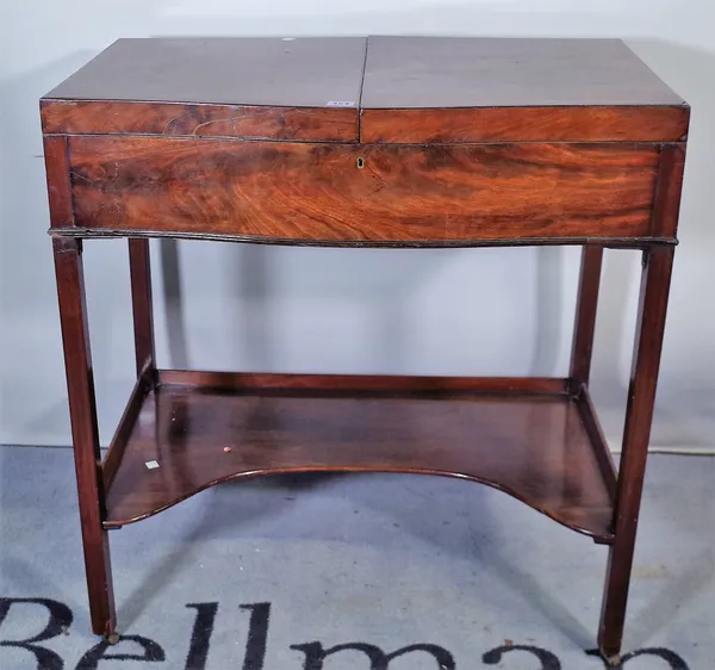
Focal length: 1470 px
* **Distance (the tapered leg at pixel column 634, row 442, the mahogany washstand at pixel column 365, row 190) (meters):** 0.49
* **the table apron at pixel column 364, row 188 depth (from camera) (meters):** 1.73
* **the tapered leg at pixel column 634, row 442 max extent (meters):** 0.53
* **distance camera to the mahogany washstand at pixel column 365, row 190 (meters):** 1.73
